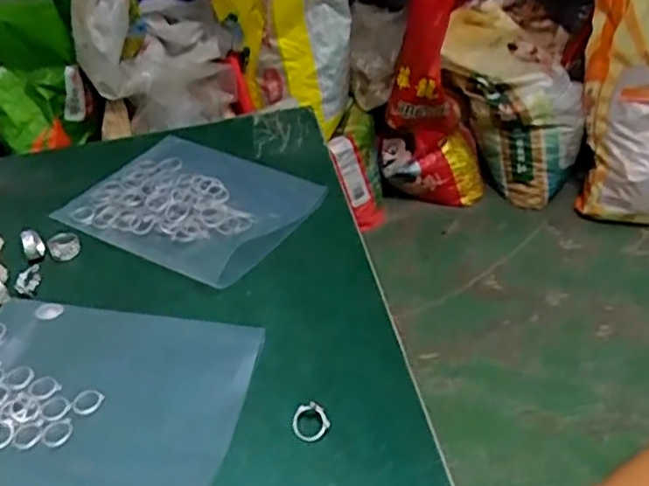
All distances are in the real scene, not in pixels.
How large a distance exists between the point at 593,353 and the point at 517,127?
2.152 feet

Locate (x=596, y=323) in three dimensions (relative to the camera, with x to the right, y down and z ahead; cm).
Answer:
(58.1, 17.3, 140.4)

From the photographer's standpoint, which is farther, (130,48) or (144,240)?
(130,48)

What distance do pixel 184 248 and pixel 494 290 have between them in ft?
3.66

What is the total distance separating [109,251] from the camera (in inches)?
21.25

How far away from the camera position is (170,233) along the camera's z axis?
55.0 centimetres

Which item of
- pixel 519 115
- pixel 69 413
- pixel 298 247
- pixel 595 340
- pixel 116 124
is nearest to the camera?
pixel 69 413

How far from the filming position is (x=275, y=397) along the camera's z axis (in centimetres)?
41.6

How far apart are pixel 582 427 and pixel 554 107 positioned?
0.89m

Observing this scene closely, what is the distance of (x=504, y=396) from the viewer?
1.23 m

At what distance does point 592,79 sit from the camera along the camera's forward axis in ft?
5.38

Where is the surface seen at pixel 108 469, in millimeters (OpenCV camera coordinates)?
(-126, 132, 383)

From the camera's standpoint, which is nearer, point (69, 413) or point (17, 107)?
point (69, 413)

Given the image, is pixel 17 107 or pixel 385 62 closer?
pixel 17 107

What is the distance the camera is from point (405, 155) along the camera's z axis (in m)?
1.75

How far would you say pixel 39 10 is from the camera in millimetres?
1391

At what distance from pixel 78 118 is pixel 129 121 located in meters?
0.17

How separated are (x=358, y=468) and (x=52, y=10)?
1.34 m

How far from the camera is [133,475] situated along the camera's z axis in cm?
37.7

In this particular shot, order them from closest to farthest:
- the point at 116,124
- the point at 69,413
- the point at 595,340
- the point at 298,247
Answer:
1. the point at 69,413
2. the point at 298,247
3. the point at 595,340
4. the point at 116,124

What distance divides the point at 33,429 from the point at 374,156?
1.41 metres

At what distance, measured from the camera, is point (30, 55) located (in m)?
1.42

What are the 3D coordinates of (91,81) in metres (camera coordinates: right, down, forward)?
(-0.515, -0.357, 1.450)
